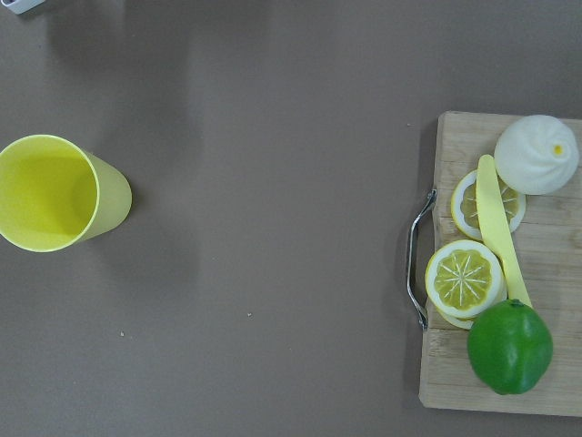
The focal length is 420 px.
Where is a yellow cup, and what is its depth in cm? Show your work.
Pixel: (64, 196)
Edges: (65, 140), (65, 246)
Span in pixels = 246 − 140 = 106 px
Actual span ≈ 8.0 cm
Distance from the camera = focal length × actual span / span in pixels = 420 × 8.0 / 106 = 31.7 cm
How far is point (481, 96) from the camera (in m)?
0.35
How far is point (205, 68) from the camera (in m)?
0.36
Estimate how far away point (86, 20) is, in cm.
35.8
